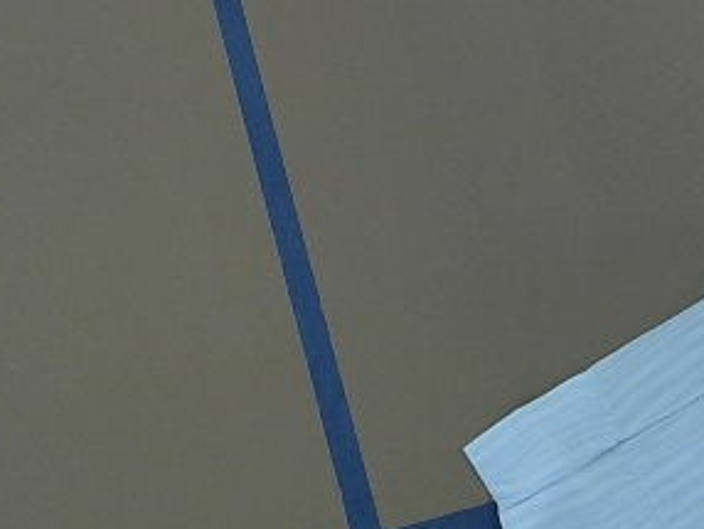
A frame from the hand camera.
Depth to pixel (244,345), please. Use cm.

About 39.0 cm.

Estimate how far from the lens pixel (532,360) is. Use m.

About 0.387 m.

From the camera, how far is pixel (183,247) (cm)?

About 40.0 cm.

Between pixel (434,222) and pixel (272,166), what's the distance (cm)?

About 6.1 cm.

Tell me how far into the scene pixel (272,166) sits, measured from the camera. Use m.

About 0.408 m.

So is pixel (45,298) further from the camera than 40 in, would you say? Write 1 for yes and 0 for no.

0

